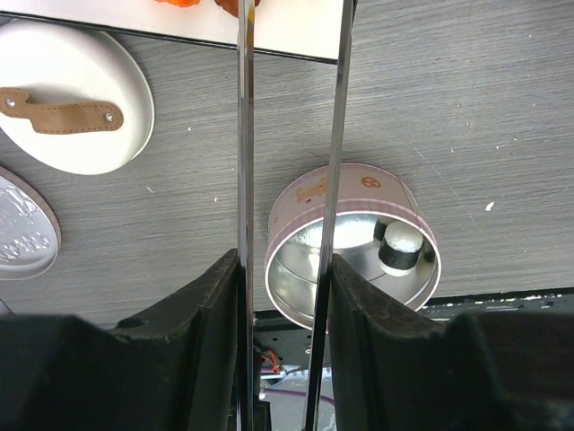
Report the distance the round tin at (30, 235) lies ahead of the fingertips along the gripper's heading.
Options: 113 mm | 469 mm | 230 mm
113 mm
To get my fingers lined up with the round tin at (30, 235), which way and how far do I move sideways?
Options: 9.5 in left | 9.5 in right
9.5 in left
